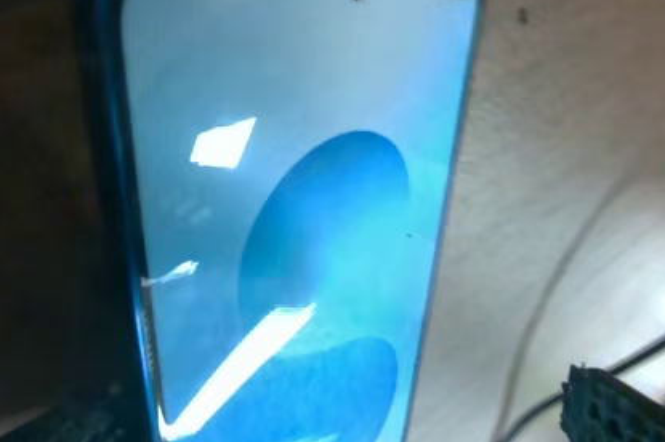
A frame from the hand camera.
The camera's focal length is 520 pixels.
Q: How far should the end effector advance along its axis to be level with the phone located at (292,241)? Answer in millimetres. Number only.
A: 7
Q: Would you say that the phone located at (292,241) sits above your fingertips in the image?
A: Yes
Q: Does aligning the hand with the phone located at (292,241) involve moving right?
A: No
